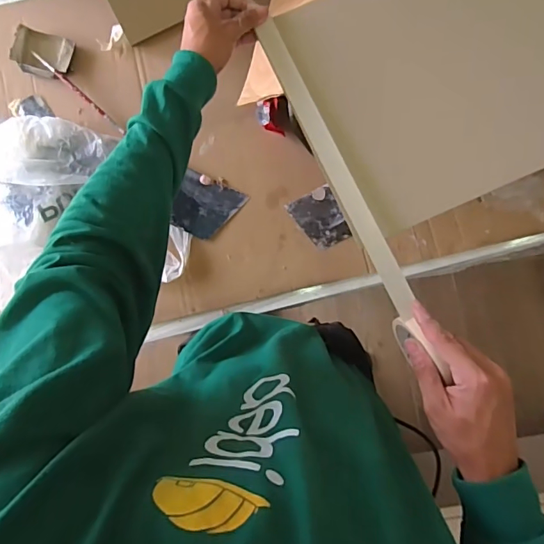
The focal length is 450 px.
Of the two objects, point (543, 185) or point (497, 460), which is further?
point (543, 185)

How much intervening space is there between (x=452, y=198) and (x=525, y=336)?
1.245 metres

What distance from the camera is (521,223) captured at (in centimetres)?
76.4

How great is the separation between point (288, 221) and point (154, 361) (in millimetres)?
317

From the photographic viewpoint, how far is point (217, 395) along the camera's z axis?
473 millimetres

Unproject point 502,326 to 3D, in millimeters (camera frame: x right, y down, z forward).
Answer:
(778, 172, 1620)

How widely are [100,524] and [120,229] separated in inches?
10.45

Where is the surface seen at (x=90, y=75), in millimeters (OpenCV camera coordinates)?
(-322, -350, 738)

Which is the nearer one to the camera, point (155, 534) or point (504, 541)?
point (155, 534)

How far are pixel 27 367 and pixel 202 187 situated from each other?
49.5cm

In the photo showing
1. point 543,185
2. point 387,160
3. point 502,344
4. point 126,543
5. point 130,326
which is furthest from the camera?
point 502,344

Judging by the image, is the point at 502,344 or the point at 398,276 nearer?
the point at 398,276

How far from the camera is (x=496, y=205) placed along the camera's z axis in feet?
2.529

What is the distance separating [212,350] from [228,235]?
0.228 m

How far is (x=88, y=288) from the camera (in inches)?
14.18

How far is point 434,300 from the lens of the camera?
5.065ft

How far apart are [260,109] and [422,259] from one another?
36.7 cm

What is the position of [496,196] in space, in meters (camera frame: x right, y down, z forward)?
(0.374, -0.133, 0.771)

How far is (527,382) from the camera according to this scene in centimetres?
160.9

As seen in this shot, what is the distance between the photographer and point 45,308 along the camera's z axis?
337mm

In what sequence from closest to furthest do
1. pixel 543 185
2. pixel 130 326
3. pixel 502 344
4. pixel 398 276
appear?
pixel 130 326, pixel 398 276, pixel 543 185, pixel 502 344

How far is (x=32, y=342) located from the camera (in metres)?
0.303

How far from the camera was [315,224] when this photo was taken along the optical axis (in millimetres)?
745
